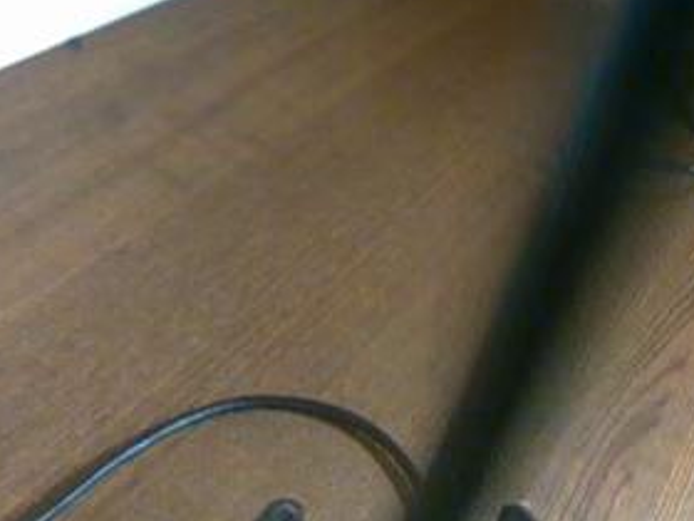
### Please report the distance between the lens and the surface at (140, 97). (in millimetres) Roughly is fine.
505 mm

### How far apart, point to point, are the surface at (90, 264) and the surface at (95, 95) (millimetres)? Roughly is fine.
136 mm

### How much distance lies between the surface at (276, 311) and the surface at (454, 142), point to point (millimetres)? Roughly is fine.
200 mm

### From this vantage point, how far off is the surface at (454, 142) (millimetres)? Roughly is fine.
543 mm

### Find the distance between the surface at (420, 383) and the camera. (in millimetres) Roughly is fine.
403 mm

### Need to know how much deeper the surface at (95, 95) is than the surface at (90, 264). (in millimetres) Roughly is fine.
87 mm

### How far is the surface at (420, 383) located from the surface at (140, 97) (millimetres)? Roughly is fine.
251 mm

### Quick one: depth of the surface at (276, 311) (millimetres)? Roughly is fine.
414 mm

